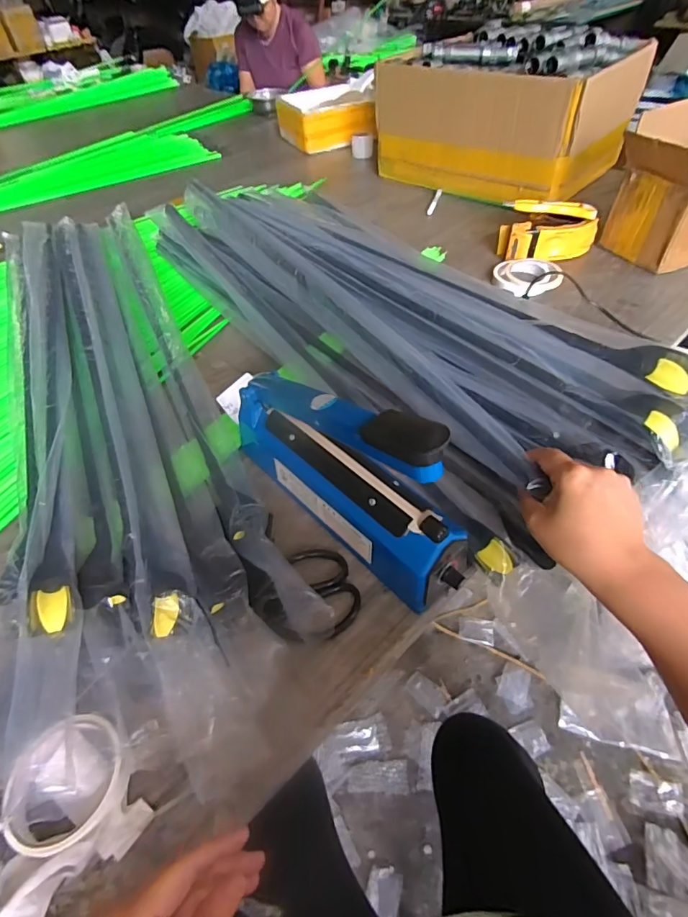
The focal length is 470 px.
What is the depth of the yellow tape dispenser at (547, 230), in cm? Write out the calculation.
Endpoints: (499, 229), (597, 234)
Physical size ≈ 17.8 cm
Size in the image = sqrt((597 - 499)^2 + (234 - 229)^2) = 98 px
Distance = focal length * physical size / size in the image = 470 * 17.8 / 98 = 85.4 cm
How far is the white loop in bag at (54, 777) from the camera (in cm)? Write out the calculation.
Endpoints: (117, 731), (6, 843)
Physical size ≈ 11.7 cm
Size in the image = sqrt((117 - 6)^2 + (843 - 731)^2) = 158 px
Distance = focal length * physical size / size in the image = 470 * 11.7 / 158 = 34.8 cm
